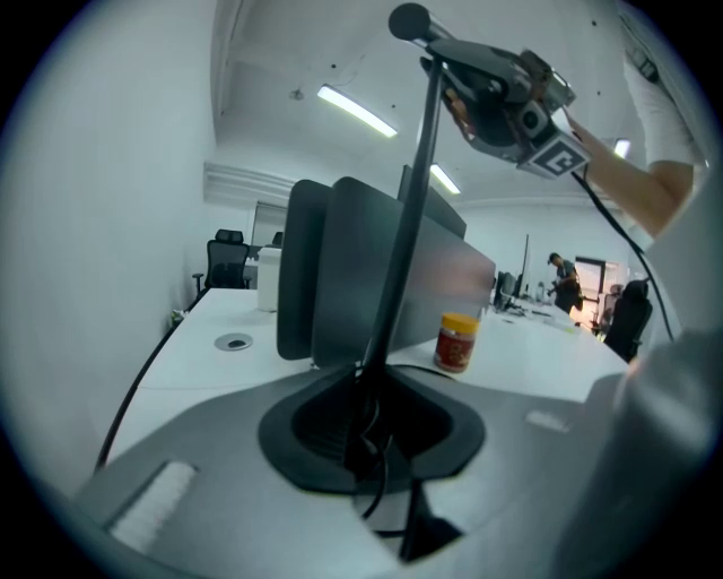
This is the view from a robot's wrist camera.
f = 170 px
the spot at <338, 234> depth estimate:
19 centimeters
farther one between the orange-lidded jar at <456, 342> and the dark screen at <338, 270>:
The orange-lidded jar
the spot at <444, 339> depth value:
26 centimeters
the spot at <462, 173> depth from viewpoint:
325 centimeters
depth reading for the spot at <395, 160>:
320 centimeters
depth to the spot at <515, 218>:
302 centimeters
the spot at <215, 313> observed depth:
34 centimeters
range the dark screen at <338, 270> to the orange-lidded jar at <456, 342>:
22 centimeters
